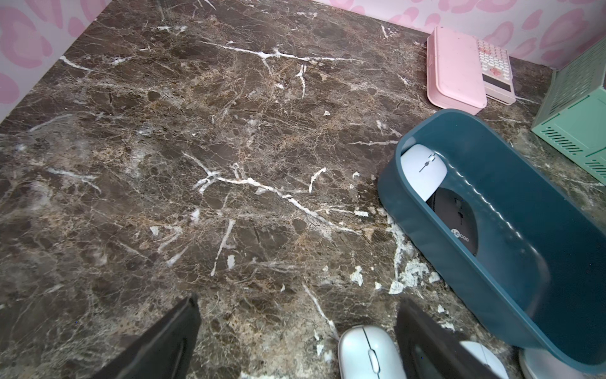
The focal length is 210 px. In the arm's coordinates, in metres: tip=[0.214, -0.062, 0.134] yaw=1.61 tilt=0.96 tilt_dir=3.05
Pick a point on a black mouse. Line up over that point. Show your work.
Black mouse: at (449, 206)
Going straight down, the gripper lands at: (273, 307)
Error right in the image ≈ 0.204 m
Error up in the image ≈ 0.099 m
Image right, in the arm's axes = (cos(yaw), sin(yaw)) = (cos(1.61), sin(1.61)) = (-0.039, 0.999)
Image up, in the arm's axes = (-sin(yaw), cos(yaw)) = (-0.999, -0.039)
Move = error right × image right + error up × image up = 0.204 × (-0.039, 0.999) + 0.099 × (-0.999, -0.039) = (-0.107, 0.200) m
Goal = tip + move = (0.214, -0.062) + (-0.107, 0.200) = (0.107, 0.138) m
Length of the move = √((-0.107)² + 0.200²) = 0.227 m
Lined up before moving (within 0.02 m)? 0.227 ≥ 0.02, so no
